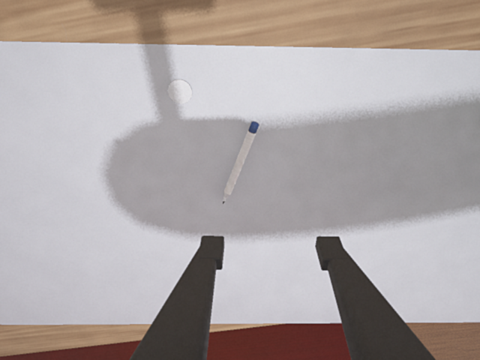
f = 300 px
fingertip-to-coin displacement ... 6.7 cm to the left, then 3.0 cm up, then 14.3 cm forward.
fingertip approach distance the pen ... 13.8 cm.
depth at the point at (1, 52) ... 22.9 cm.
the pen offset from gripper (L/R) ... 1.6 cm to the left.
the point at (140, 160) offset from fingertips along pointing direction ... 14.1 cm.
